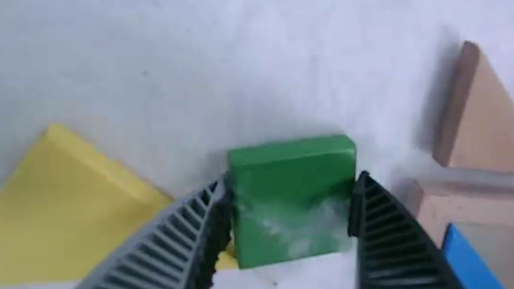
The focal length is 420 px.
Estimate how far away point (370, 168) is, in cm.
12.5
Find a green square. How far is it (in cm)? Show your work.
Position in the image: (290, 189)
Opposite edges: (288, 141), (301, 258)
Span in pixels = sqrt((301 - 288)**2 + (258 - 141)**2) = 118 px
Real span ~ 3.5 cm
Depth = focal length * real span / span in pixels = 420 * 3.5 / 118 = 12.5 cm
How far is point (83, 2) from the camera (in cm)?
10.9
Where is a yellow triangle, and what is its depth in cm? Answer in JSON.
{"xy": [53, 213], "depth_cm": 12.1}
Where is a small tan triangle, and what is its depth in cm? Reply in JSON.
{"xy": [484, 120], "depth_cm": 11.2}
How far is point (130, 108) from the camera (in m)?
0.119
